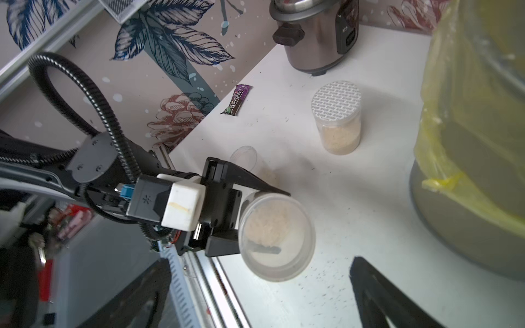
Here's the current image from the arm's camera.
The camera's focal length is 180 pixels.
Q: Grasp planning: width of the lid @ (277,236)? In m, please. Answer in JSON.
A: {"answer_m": 0.054}
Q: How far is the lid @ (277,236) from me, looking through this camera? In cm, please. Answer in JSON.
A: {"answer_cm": 13.0}
